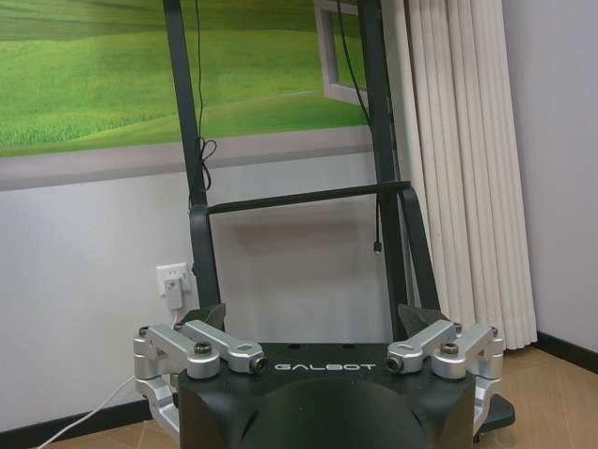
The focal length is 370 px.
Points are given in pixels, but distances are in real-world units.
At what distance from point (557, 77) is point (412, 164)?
1.464 feet

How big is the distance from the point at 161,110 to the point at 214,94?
0.15 meters

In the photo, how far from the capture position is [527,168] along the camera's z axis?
1.12 meters

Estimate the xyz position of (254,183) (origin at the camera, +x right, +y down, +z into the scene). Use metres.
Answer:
(-0.130, -0.121, 1.078)

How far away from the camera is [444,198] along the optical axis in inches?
41.65

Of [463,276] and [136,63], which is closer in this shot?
[136,63]

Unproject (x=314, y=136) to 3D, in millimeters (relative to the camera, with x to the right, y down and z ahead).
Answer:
(47, -264, 1112)

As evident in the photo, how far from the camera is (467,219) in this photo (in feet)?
3.57

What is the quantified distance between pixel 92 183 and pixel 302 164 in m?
0.58

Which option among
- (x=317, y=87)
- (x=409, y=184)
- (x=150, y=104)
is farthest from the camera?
(x=317, y=87)

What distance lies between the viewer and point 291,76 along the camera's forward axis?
3.560ft

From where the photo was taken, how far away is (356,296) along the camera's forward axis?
1.17 metres

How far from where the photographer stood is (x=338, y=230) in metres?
1.15

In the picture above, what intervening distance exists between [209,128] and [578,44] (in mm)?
988

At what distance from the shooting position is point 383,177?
3.362 feet

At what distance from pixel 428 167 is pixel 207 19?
0.75m

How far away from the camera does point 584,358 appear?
1.03 meters

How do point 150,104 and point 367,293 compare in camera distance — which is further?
point 367,293

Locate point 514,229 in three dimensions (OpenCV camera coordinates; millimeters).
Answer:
(658, 15, 1118)

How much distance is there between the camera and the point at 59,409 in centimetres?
97.9

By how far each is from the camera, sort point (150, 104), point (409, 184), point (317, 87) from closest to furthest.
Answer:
1. point (409, 184)
2. point (150, 104)
3. point (317, 87)

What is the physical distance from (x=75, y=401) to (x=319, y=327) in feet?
2.34

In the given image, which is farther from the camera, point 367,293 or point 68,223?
point 367,293
